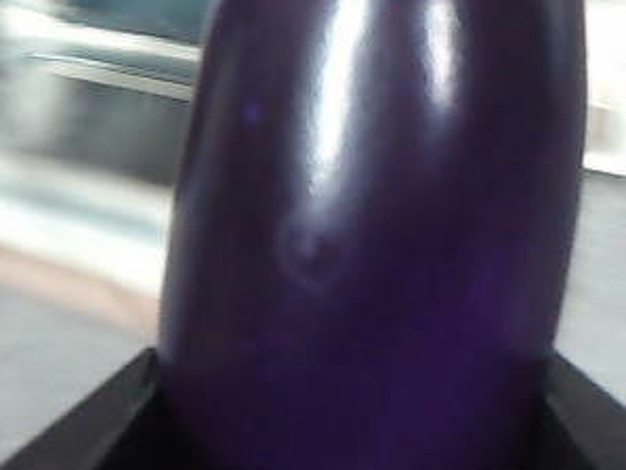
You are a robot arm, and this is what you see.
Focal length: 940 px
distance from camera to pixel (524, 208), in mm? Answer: 91 mm
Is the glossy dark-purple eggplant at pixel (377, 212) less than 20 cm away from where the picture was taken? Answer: yes
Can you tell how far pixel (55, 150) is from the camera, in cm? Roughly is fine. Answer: 52 cm
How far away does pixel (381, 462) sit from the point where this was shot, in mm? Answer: 94 mm
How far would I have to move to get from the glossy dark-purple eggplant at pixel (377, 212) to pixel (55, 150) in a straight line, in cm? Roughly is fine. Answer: 46 cm
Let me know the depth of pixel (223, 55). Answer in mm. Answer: 94 mm
